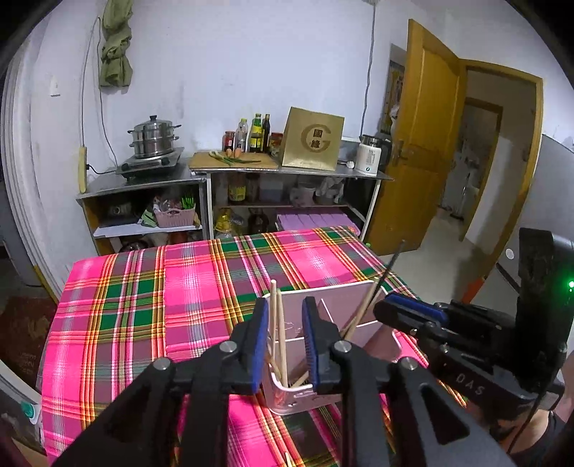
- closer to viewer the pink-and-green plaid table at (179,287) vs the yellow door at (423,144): The pink-and-green plaid table.
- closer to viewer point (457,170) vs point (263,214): Point (263,214).
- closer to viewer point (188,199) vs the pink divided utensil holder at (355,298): The pink divided utensil holder at (355,298).
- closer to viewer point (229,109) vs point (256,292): Point (256,292).
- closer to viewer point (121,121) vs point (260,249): Point (260,249).
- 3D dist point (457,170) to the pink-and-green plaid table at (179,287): 407.2 centimetres.
